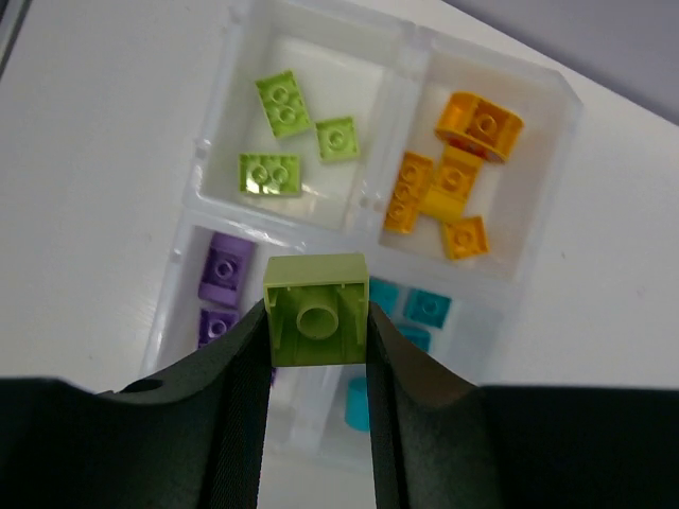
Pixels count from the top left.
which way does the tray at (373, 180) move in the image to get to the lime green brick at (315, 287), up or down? down
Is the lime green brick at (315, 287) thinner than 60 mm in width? yes
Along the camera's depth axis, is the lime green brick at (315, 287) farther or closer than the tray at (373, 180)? closer
